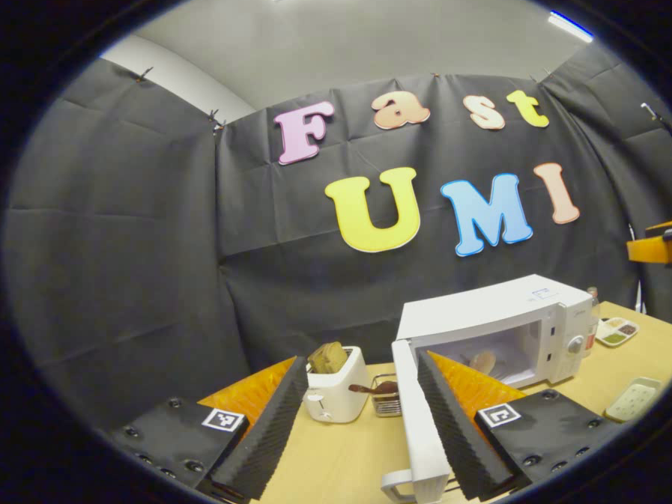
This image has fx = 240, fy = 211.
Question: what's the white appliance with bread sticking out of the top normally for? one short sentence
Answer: It's a toaster, used for browning slices of bread.

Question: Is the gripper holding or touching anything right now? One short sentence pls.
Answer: The jaws are open around the edge of the microwave door, but I can't tell if they're touching it.

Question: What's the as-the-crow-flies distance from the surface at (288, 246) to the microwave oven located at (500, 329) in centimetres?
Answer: 76.4

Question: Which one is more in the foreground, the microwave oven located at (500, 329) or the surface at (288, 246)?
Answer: microwave oven located at (500, 329)

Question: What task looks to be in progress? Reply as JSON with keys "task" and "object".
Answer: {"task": "opening or closing the door", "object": "microwave"}

